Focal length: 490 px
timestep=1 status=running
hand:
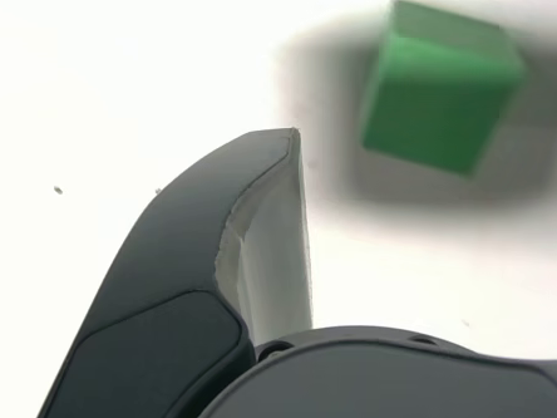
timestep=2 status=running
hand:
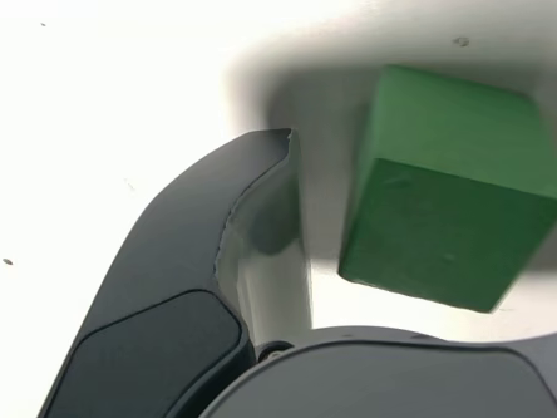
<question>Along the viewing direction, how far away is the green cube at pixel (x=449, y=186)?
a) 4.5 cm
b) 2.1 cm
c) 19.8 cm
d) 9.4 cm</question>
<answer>d)</answer>
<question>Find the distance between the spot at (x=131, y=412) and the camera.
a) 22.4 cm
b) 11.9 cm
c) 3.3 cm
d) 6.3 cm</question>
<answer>d)</answer>
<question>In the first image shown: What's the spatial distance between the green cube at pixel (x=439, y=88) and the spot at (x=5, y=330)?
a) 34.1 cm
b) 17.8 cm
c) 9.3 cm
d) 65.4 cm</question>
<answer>a)</answer>
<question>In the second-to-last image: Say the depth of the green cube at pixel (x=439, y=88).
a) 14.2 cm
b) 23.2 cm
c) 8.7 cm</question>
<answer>a)</answer>
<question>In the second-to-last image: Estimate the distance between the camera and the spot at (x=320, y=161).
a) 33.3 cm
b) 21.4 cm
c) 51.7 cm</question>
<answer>b)</answer>
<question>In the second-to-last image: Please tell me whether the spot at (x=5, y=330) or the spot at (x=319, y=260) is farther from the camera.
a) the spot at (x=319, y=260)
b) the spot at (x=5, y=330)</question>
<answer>b)</answer>
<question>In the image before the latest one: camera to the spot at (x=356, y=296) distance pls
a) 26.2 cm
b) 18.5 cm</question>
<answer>a)</answer>
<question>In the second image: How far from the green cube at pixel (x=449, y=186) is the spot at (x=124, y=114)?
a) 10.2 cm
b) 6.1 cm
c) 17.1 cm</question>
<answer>a)</answer>
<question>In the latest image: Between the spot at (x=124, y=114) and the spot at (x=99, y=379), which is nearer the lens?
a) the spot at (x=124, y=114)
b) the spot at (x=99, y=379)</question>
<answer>b)</answer>
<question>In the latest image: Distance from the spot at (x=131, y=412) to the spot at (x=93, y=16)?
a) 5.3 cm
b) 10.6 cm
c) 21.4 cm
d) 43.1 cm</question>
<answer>b)</answer>
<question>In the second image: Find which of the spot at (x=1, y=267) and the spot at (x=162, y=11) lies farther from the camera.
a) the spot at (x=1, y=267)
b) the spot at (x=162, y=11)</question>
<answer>a)</answer>
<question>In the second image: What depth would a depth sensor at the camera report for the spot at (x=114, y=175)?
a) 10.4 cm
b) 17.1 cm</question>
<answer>b)</answer>
